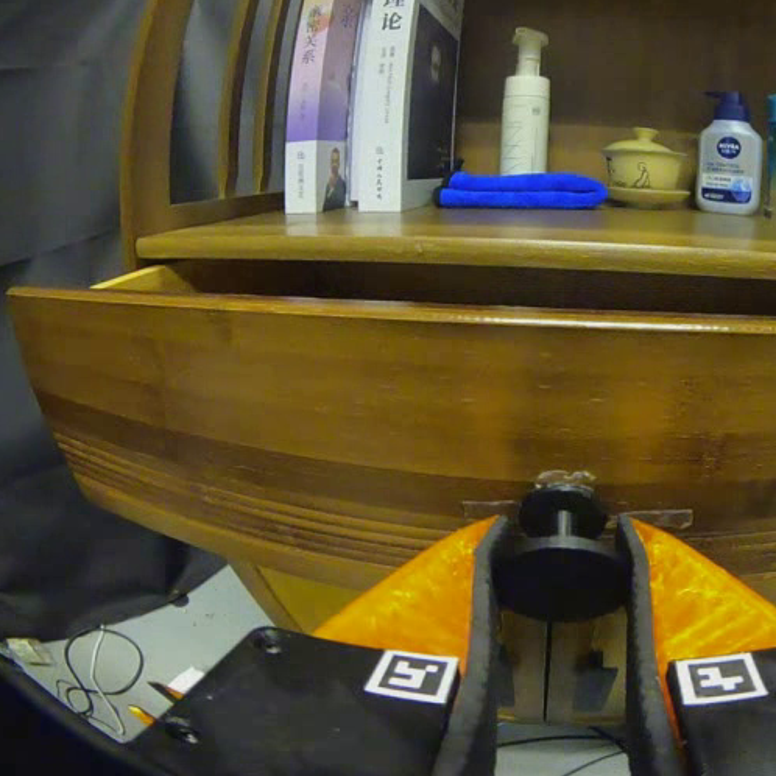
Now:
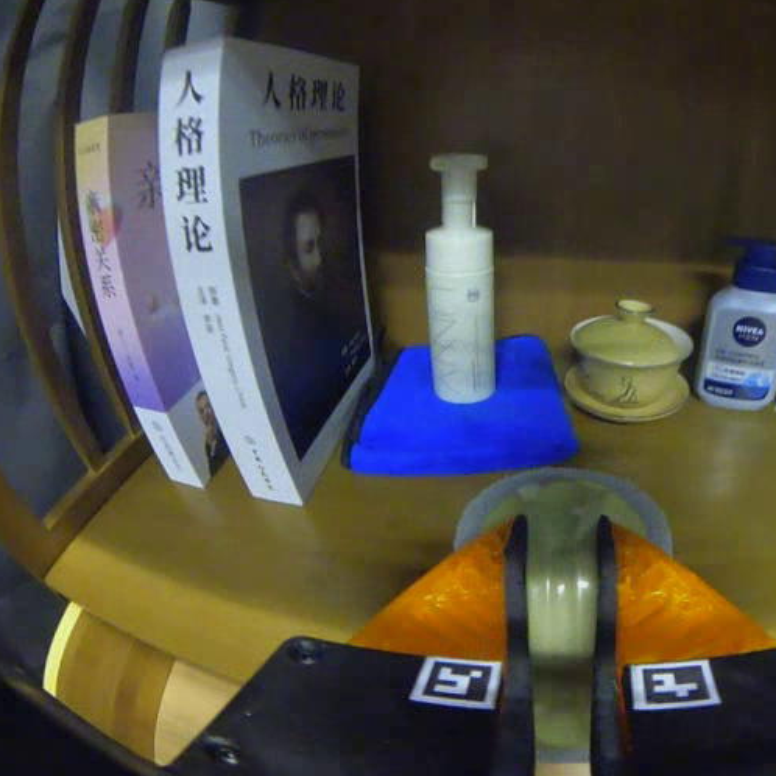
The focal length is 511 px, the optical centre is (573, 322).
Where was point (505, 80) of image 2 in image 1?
[559, 12]
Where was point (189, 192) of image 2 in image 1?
[392, 2]
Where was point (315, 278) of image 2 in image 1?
[436, 87]
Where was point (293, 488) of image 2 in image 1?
[397, 199]
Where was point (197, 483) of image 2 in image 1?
[311, 211]
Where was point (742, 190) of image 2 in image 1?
[722, 84]
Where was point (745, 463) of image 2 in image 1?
[735, 220]
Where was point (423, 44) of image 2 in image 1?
out of view
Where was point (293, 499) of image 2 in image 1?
[394, 208]
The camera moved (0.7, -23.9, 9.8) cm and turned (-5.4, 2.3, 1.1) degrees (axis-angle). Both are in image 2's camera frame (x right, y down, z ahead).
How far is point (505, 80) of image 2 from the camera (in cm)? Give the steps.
In image 1: (559, 12)
Lens distortion: too large to triangulate
Depth ≈ 33.7 cm
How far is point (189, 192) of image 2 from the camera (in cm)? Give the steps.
In image 1: (392, 2)
Lens distortion: too large to triangulate
Depth ≈ 16.3 cm
